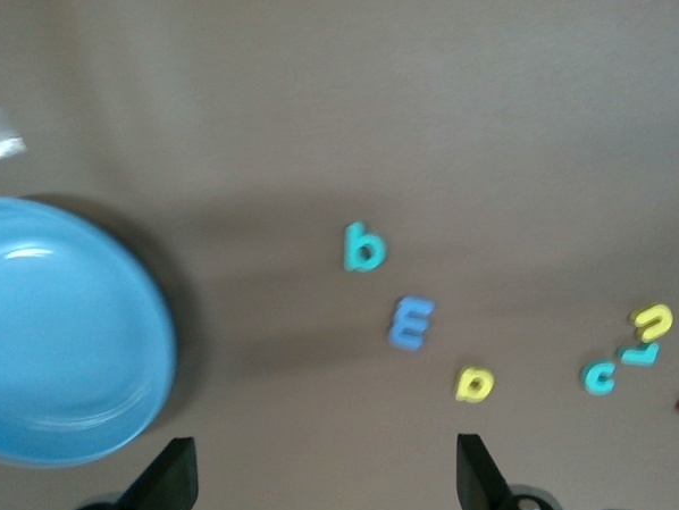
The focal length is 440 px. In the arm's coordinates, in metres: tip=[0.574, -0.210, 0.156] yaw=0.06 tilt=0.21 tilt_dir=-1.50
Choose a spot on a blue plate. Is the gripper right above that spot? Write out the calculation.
Blue plate: pixel (69, 329)
Where the gripper would land: (341, 296)
Offset right in the image ~ -0.200 m
Offset up in the image ~ -0.020 m
Image right, in the arm's axes = (cos(yaw), sin(yaw)) = (cos(0.06), sin(0.06)) = (0.998, 0.060)
Image up, in the arm's axes = (-sin(yaw), cos(yaw)) = (-0.060, 0.998)
Move = offset right * image right + offset up * image up = -0.200 * (0.998, 0.060) + (-0.020) * (-0.060, 0.998) = (-0.198, -0.032) m
Target = tip + move = (0.574, -0.210) + (-0.198, -0.032) = (0.376, -0.242) m
Length of the move = sqrt((-0.198)**2 + (-0.032)**2) = 0.201 m
Lined up (within 0.02 m)? 0.201 >= 0.02, so no
